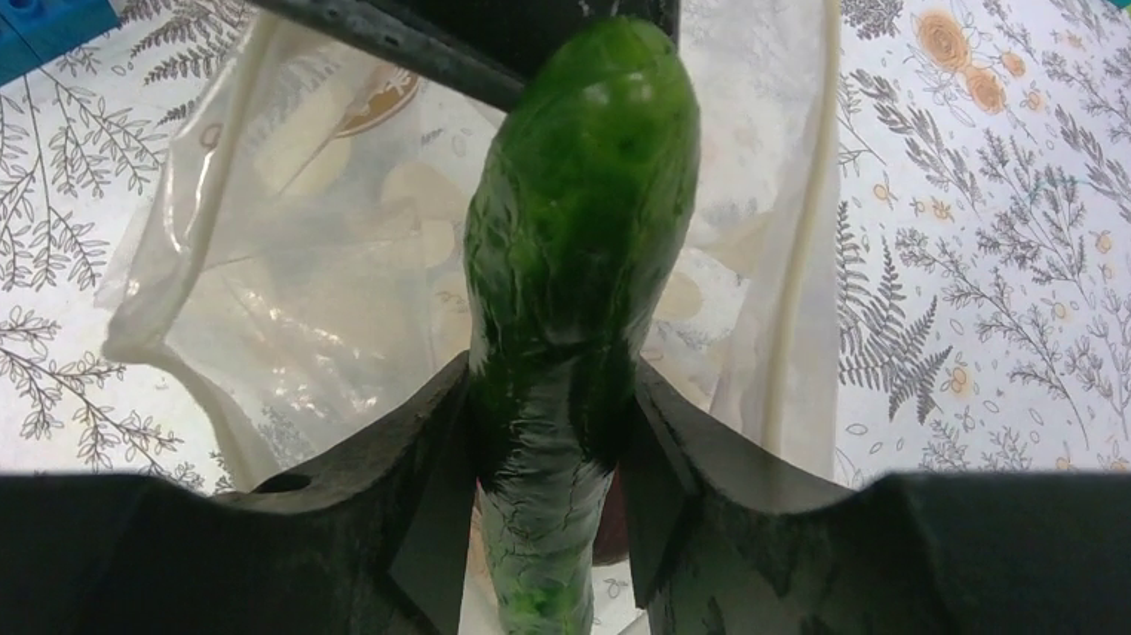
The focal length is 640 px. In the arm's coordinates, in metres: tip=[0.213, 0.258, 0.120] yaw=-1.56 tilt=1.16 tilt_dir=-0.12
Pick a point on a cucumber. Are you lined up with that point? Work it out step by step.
Cucumber: pixel (582, 204)
Where the gripper would land if lowered vertically: (547, 364)
Error right in the picture ~ -0.017 m, ignoring height (the point only appears right of the landing spot because of the viewpoint)
Error up in the picture ~ 0.008 m
Picture right, in the arm's axes = (cos(yaw), sin(yaw)) = (cos(-1.56), sin(-1.56)) = (0.011, -1.000)
Picture up, in the arm's axes = (-sin(yaw), cos(yaw)) = (1.000, 0.011)
Move = error right * picture right + error up * picture up = -0.017 * (0.011, -1.000) + 0.008 * (1.000, 0.011) = (0.008, 0.017) m
Target = tip + move = (0.213, 0.258) + (0.008, 0.017) = (0.221, 0.275) m
Distance to move = sqrt(0.008**2 + 0.017**2) = 0.019 m
Lined up (within 0.02 m)? 0.019 < 0.02, so yes
